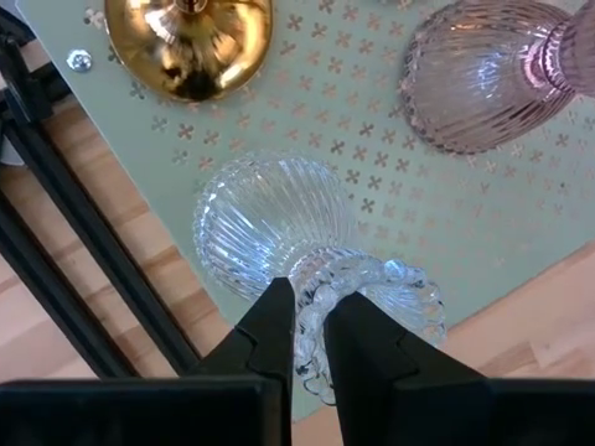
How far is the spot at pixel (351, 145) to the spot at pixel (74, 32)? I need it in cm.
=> 12.4 cm.
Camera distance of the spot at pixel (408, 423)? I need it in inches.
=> 2.1 in.
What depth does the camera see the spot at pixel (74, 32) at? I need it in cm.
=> 15.3 cm.
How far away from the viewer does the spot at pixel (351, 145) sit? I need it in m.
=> 0.187 m.
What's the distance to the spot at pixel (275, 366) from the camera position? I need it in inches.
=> 2.4 in.
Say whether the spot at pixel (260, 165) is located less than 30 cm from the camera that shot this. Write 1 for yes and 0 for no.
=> 1
